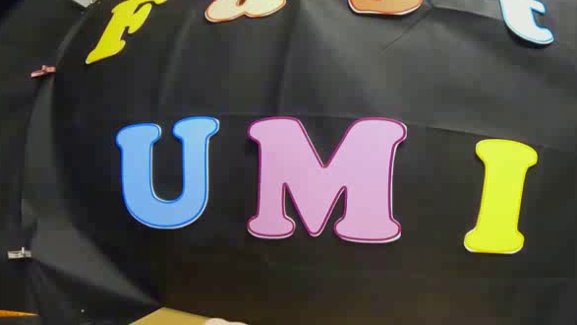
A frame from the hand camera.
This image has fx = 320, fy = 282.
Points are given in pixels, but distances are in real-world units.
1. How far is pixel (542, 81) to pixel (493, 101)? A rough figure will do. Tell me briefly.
About 18 centimeters.
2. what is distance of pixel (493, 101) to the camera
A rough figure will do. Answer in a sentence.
The depth is 63 centimeters.
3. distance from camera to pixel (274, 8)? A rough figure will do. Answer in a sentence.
It's roughly 75 centimeters from the lens.
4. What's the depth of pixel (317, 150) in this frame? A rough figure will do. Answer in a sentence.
Pixel (317, 150) sits about 69 centimeters away.
